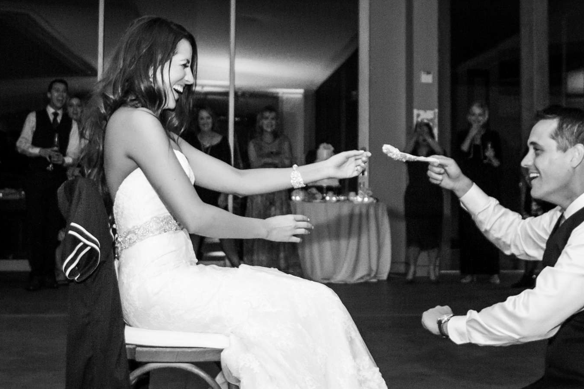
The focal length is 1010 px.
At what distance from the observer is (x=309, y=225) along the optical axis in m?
2.56

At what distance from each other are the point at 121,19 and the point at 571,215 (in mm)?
8315

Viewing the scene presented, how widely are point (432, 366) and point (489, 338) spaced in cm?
226

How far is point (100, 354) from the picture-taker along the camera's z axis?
240 centimetres

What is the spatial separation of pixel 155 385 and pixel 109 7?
22.2 ft

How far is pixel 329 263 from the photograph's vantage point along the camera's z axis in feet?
28.9

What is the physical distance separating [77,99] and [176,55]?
618cm

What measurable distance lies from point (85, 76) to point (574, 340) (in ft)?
27.5

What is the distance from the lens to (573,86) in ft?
34.1

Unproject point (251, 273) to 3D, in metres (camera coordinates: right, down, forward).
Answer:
(-0.10, 0.20, 2.59)

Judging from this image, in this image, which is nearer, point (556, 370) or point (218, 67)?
point (556, 370)

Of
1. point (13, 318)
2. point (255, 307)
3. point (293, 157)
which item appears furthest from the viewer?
point (293, 157)

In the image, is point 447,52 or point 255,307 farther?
point 447,52

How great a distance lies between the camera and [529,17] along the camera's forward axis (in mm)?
10376

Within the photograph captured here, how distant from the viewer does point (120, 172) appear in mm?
2613

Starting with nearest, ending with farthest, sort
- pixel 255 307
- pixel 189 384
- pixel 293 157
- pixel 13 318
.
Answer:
pixel 255 307
pixel 189 384
pixel 13 318
pixel 293 157

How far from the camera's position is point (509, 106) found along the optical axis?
10355mm

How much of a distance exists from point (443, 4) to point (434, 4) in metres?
0.52

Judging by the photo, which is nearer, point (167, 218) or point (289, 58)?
point (167, 218)

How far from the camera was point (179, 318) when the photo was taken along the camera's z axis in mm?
2498

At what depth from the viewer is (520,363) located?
4.78 meters

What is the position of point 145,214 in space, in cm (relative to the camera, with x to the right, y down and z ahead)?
(-38, 5, 259)

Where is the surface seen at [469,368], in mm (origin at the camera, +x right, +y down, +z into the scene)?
(829, 815, 4650)
